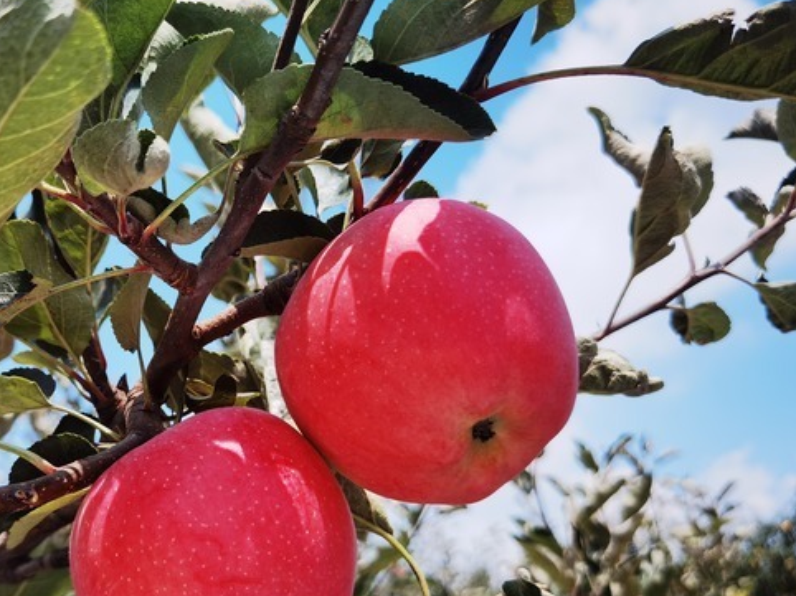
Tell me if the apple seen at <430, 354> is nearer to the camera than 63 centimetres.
yes
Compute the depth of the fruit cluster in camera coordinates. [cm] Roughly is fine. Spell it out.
thirty-one centimetres
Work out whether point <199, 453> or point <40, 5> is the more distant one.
point <199, 453>
